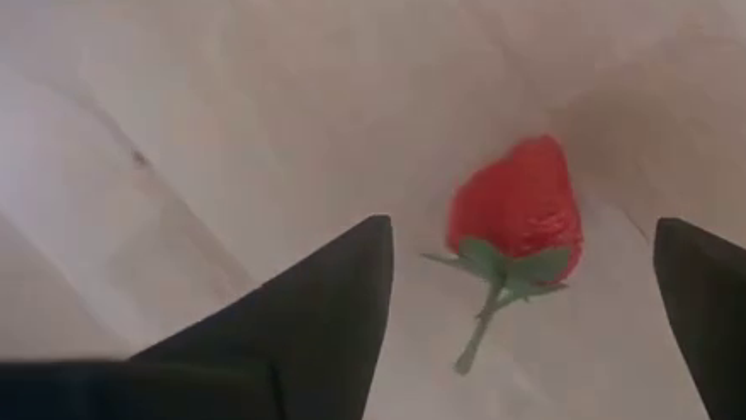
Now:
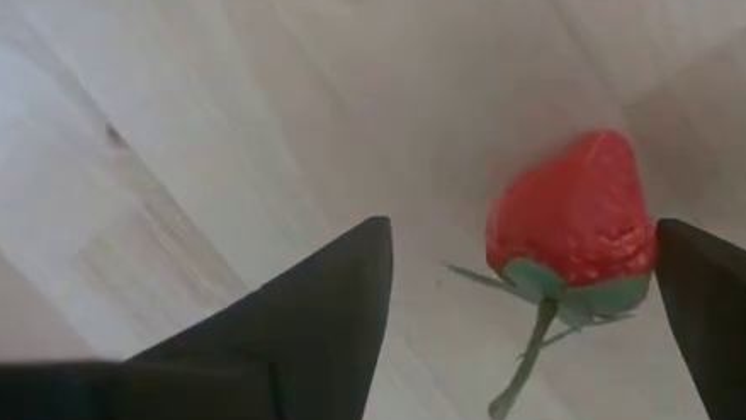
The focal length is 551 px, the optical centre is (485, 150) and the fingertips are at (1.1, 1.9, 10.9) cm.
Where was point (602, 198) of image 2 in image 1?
[536, 189]
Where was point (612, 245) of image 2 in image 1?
[538, 220]
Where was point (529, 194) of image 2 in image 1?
[479, 190]
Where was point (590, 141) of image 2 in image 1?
[529, 145]
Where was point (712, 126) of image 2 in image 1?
[625, 126]
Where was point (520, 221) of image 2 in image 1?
[473, 212]
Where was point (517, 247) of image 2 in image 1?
[470, 231]
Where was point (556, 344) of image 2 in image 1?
[505, 308]
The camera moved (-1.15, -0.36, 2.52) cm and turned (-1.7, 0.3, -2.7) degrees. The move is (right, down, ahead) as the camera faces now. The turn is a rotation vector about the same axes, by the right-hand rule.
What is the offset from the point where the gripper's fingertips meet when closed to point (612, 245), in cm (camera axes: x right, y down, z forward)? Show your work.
Match in image 1: (538, 220)
Lens distortion: small
With the camera's turn undone = (538, 220) rotated by (1.7, -0.3, 2.7) degrees = (532, 206)
Shift in x = 532 − 612 = -80 px
Pixels from centre = 532 − 485 = 47 px
Depth = (focal length × move right − pixels from centre × move ahead) / shift = (551 × (-1.15) − 47 × 2.52) / (-80) = (-633.65 − 118.44) / (-80) = -752.09 / (-80) = 9.4 cm
Right of the camera = (x − centre x) × depth / focal length = (612 − 485) × 9.4 / 551 = 2.2 cm
Down from the camera = (y − centre y) × depth / focal length = (245 − 150) × 9.4 / 551 = 1.6 cm
Offset = (right, down, depth) − fingertips = (2.2, 1.6, 9.4) − (1.1, 1.9, 10.9) = (1.1, -0.3, -1.5) cm
Would closing now pinch that exact spot? yes
